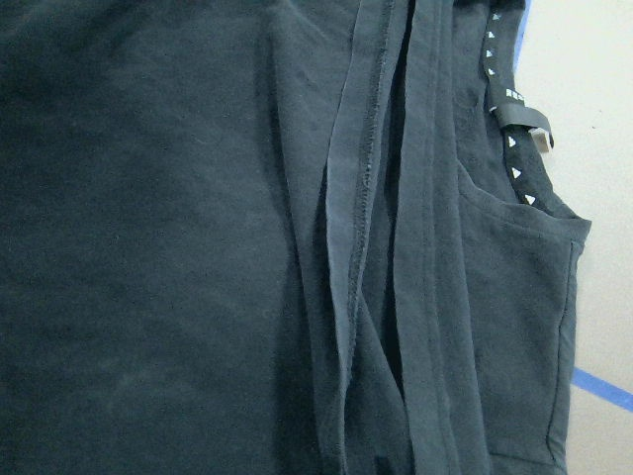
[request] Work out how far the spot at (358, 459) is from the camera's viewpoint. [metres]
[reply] about 0.185 metres
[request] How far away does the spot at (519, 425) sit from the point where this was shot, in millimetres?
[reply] about 219 millimetres
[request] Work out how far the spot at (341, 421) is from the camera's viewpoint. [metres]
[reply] about 0.183 metres
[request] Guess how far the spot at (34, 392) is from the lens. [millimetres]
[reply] about 167 millimetres
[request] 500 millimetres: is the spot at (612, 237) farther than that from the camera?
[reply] nope
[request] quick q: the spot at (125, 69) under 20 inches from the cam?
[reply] yep
